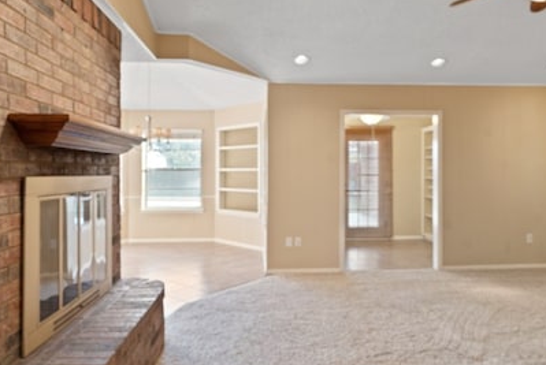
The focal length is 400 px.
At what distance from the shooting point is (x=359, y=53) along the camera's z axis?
14.5ft

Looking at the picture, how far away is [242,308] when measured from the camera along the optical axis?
373 centimetres

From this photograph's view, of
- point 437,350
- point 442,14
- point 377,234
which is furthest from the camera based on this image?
point 377,234

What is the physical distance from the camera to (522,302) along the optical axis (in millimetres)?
3764

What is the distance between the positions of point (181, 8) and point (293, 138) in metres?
2.00

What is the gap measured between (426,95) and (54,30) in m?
4.28

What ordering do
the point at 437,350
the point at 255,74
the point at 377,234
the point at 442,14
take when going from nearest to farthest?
1. the point at 437,350
2. the point at 442,14
3. the point at 255,74
4. the point at 377,234

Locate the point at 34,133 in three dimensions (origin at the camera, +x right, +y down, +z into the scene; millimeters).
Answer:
(-1039, -215, 1826)

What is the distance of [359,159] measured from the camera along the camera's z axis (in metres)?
7.26

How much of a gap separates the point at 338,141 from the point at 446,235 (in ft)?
6.08

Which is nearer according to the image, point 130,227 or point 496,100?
point 496,100

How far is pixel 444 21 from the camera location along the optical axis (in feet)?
12.7

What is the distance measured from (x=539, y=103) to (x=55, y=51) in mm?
5464

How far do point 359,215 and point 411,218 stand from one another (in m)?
1.00

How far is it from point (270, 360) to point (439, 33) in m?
3.48

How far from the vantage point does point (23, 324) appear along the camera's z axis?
1.87 m

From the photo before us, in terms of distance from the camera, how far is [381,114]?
16.6ft

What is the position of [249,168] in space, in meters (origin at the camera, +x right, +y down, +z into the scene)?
(-0.38, -0.23, 6.89)

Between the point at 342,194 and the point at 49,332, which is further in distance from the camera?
the point at 342,194

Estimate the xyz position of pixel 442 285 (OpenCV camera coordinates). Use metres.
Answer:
(1.91, 1.15, 4.42)

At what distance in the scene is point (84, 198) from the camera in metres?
2.49

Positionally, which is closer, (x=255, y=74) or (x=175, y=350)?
(x=175, y=350)

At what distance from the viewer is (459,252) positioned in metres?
5.08
